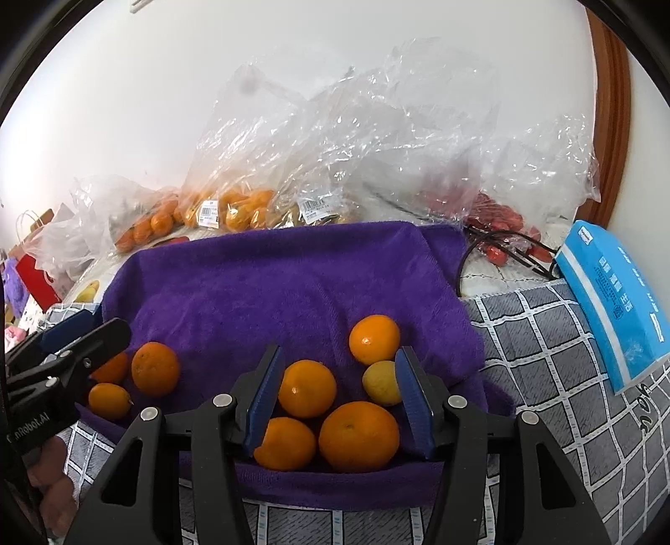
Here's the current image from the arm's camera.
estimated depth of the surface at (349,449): 0.101 m
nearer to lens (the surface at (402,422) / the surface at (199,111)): the surface at (402,422)
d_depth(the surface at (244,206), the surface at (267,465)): 0.202 m
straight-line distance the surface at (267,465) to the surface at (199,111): 0.456 m
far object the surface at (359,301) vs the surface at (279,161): the surface at (279,161)
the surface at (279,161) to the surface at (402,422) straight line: 0.304 m
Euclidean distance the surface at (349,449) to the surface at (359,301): 0.121 m
